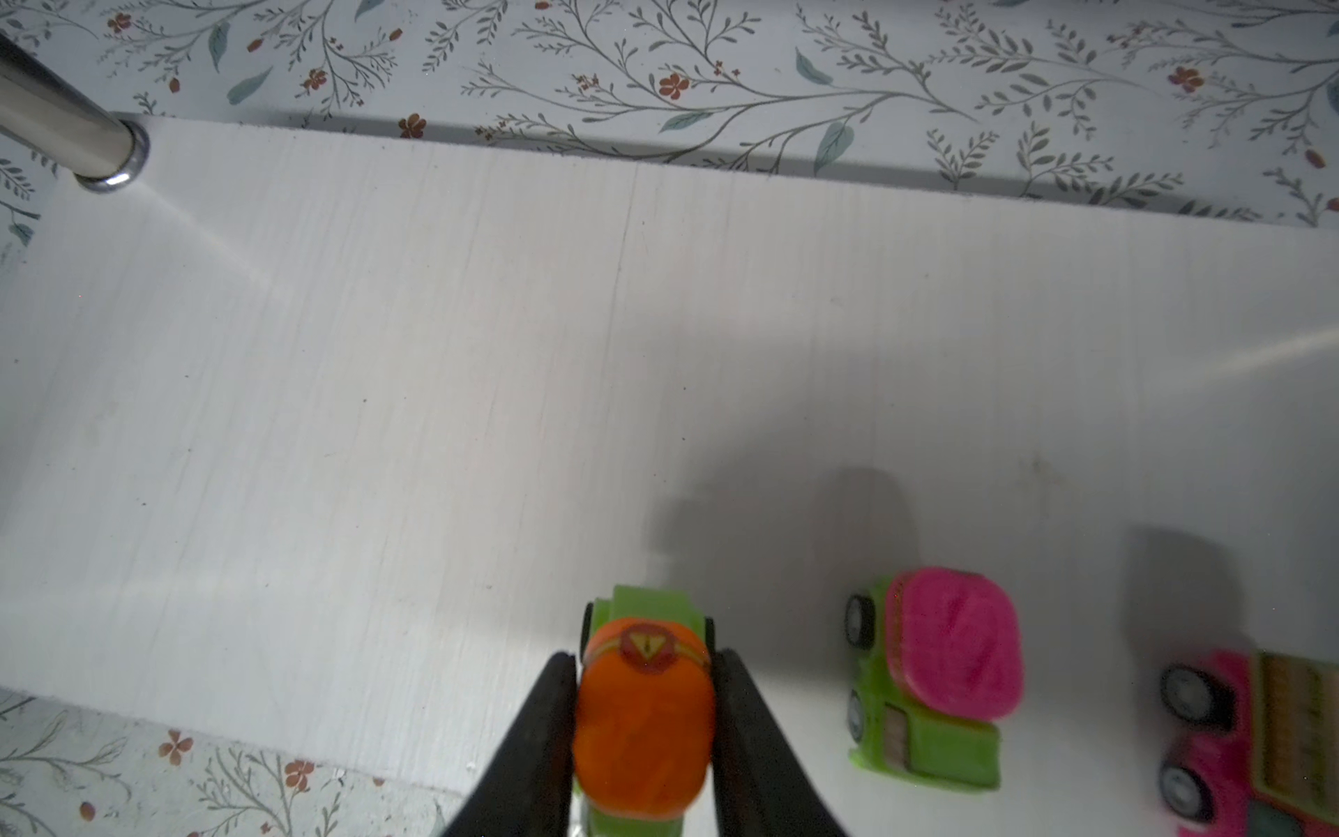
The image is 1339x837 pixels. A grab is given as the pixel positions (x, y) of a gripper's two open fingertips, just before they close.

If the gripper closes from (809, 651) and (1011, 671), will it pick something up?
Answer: Yes

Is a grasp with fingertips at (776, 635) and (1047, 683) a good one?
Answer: Yes

